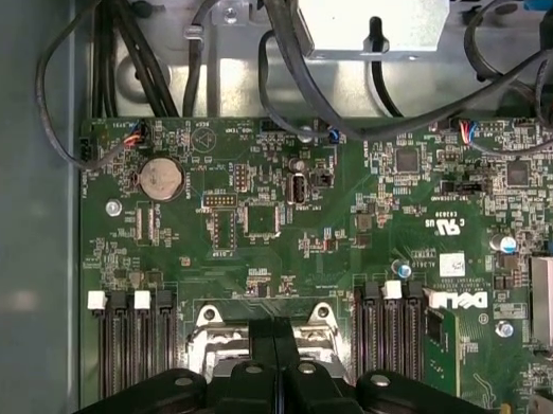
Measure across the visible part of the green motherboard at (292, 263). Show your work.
Real size: about 22.5 cm
Edges: (81, 260), (529, 267)
Size in the image = sqrt((529 - 81)^2 + (267 - 260)^2) = 448 px
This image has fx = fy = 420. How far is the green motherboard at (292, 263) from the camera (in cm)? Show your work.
Depth = focal length * real size / size in the image = 420 * 22.5 / 448 = 21.1 cm
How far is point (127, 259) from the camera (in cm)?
20.4
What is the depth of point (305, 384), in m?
0.099
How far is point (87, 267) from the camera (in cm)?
20.4
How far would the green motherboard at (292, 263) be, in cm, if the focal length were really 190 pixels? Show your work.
Depth = focal length * real size / size in the image = 190 * 22.5 / 448 = 9.5 cm
